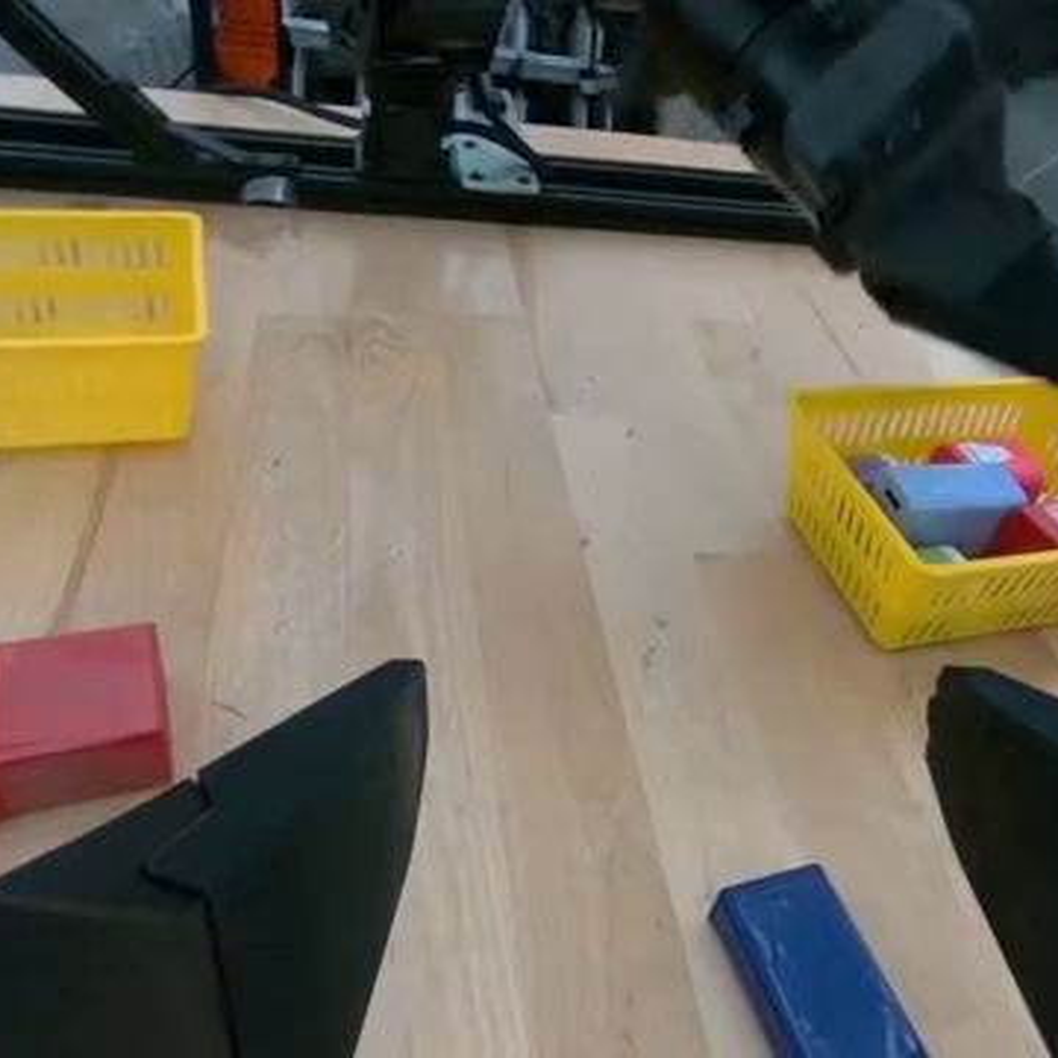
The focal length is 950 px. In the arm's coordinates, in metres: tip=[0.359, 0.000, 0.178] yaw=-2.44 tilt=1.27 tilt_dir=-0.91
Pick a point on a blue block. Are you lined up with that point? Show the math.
Blue block: at (815, 983)
Spot straight below the gripper: below the image
Offset right in the image ≈ 0.072 m
Offset up in the image ≈ 0.051 m
Image right, in the arm's axes = (cos(yaw), sin(yaw)) = (cos(-2.44), sin(-2.44)) = (-0.764, -0.645)
Image up, in the arm's axes = (-sin(yaw), cos(yaw)) = (0.645, -0.764)
Move = offset right × image right + offset up × image up = 0.072 × (-0.764, -0.645) + 0.051 × (0.645, -0.764) = (-0.022, -0.085) m
Goal = tip + move = (0.359, 0.000) + (-0.022, -0.085) = (0.337, -0.085) m
Distance to move = √((-0.022)² + (-0.085)²) = 0.088 m
Lined up (within 0.02 m)? 0.088 ≥ 0.02, so no
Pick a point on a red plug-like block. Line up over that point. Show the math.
Red plug-like block: at (57, 739)
Spot straight below the gripper: below the image
Offset right in the image ≈ -0.139 m
Offset up in the image ≈ 0.097 m
Image right, in the arm's axes = (cos(yaw), sin(yaw)) = (cos(-2.44), sin(-2.44)) = (-0.764, -0.645)
Image up, in the arm's axes = (-sin(yaw), cos(yaw)) = (0.645, -0.764)
Move = offset right × image right + offset up × image up = -0.139 × (-0.764, -0.645) + 0.097 × (0.645, -0.764) = (0.169, 0.016) m
Goal = tip + move = (0.359, 0.000) + (0.169, 0.016) = (0.528, 0.016) m
Distance to move = √(0.169² + 0.016²) = 0.170 m
Lined up to begin with (within 0.02 m)? 0.170 ≥ 0.02, so no
